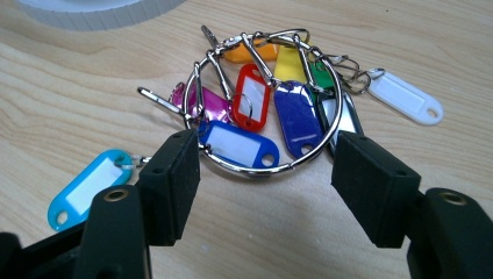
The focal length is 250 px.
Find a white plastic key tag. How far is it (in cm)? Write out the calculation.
Pixel: (406, 98)
Opposite edges: (370, 78), (441, 119)
Apparent span = sqrt((441 - 370)^2 + (119 - 78)^2) = 82 px
Physical span ≈ 4.7 cm
Depth = focal length * physical span / apparent span = 250 * 4.7 / 82 = 14.3 cm
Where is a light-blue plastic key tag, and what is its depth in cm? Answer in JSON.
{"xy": [87, 190], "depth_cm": 12.8}
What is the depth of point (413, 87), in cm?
15.7
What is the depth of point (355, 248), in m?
0.120
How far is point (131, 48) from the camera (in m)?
0.175
